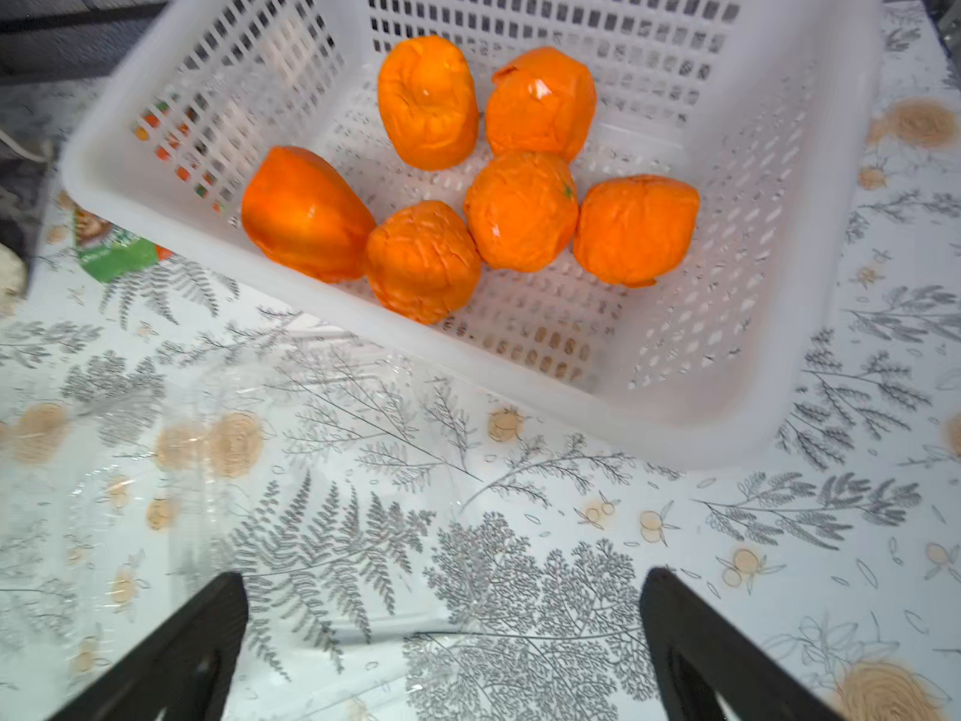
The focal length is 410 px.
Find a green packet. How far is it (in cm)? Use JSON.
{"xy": [113, 251], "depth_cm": 31.7}
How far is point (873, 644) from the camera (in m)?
0.193
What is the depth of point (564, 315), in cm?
26.2
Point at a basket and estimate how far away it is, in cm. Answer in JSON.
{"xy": [736, 85], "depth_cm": 24.8}
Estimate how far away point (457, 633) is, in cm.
21.5
